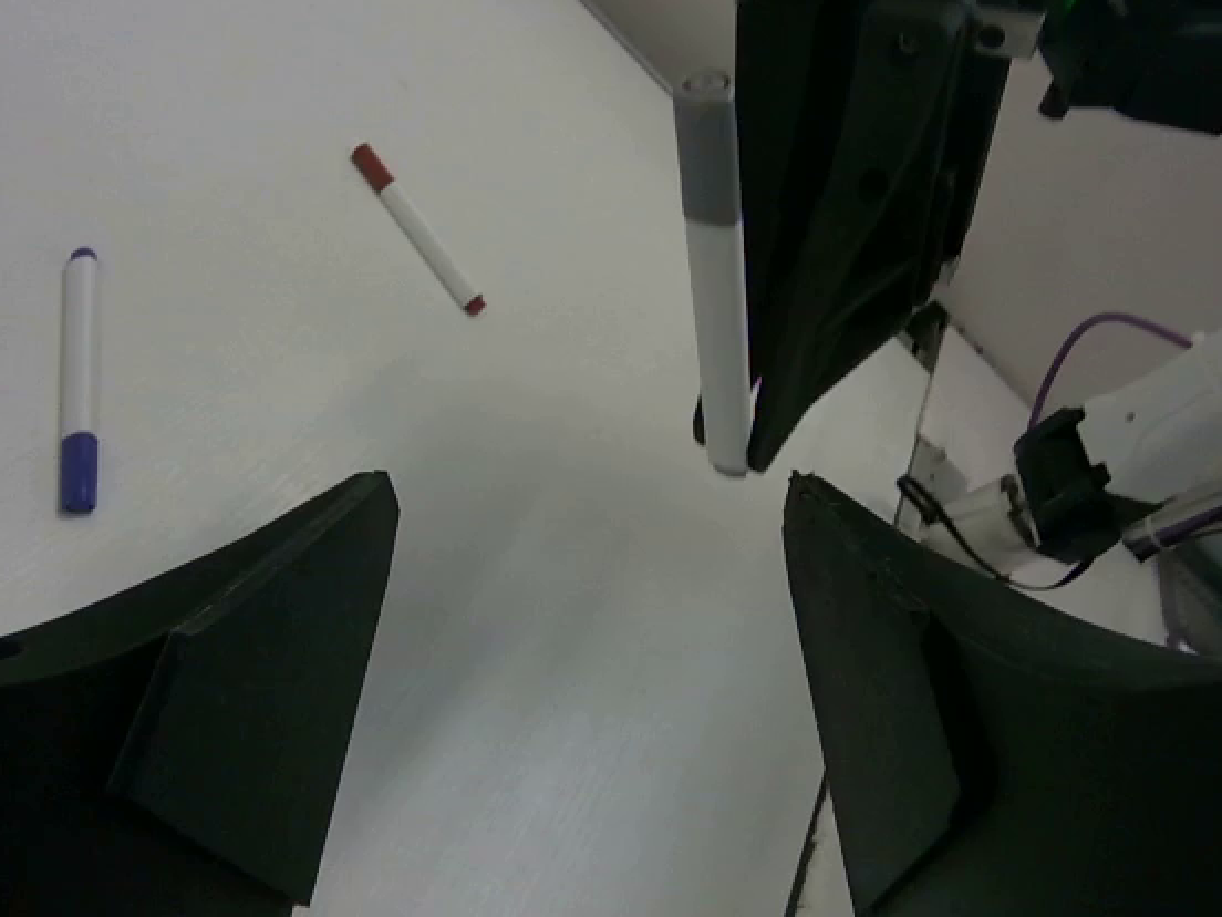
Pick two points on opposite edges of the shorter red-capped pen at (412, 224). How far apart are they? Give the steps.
Real span ~ 12.6 cm
Opposite edges: (355, 146), (479, 314)
Span in the image = sqrt((479 - 355)**2 + (314 - 146)**2) = 209 px
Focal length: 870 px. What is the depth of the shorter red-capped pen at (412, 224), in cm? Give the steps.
Distance = focal length * real span / span in the image = 870 * 12.6 / 209 = 52.4 cm
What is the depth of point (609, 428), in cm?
53.9
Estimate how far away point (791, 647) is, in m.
0.540
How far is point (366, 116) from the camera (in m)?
0.545
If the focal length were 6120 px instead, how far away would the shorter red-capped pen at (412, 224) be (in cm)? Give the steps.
Distance = focal length * real span / span in the image = 6120 * 12.6 / 209 = 369.0 cm
